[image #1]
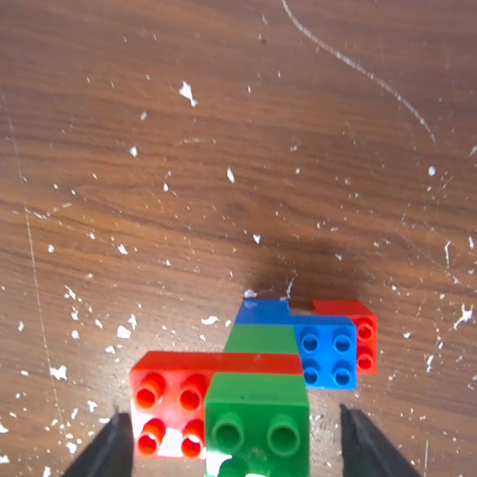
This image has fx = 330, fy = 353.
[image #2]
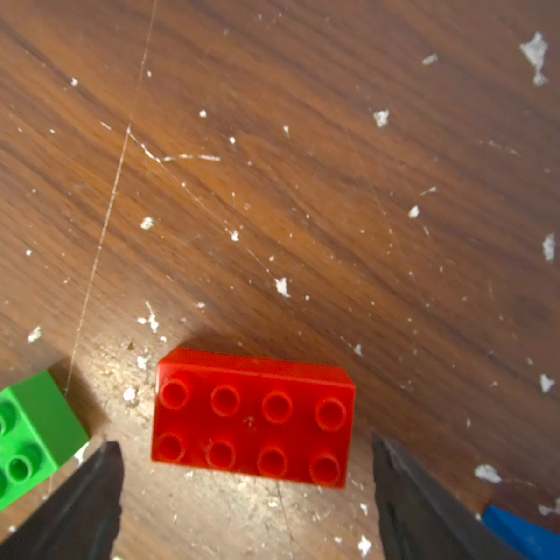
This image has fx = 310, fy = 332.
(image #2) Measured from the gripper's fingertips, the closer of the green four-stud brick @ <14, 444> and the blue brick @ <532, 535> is the green four-stud brick.
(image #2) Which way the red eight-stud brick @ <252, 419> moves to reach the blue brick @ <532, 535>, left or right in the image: right.
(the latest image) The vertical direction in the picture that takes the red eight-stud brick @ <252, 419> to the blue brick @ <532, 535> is down.
